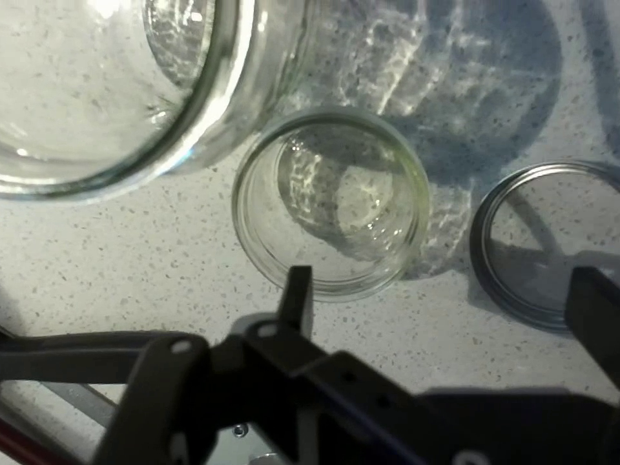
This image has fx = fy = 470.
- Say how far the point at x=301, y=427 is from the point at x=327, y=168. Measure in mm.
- Roughly 173 millimetres.
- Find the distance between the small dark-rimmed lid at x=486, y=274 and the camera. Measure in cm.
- Looks like 27 centimetres.
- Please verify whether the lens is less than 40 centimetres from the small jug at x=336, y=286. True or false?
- true
